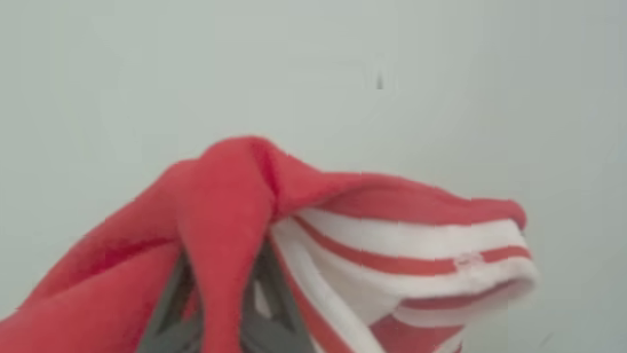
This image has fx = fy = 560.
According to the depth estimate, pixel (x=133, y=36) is 38.5 centimeters from the camera.
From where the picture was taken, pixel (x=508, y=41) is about 44.5 centimeters away.
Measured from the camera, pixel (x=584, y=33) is 45.6 centimeters away.
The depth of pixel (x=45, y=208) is 40.9 centimeters.
